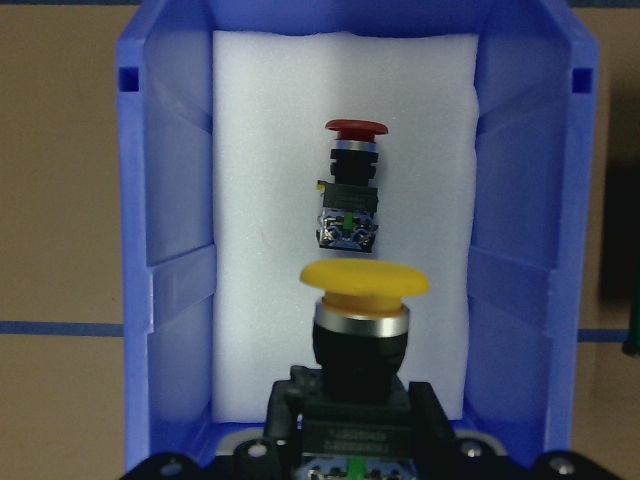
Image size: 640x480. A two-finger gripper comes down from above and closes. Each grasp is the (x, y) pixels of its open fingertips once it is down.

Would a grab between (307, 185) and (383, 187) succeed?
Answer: Yes

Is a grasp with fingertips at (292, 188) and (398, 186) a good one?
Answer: Yes

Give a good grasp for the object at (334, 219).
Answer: [[300, 183], [391, 190]]

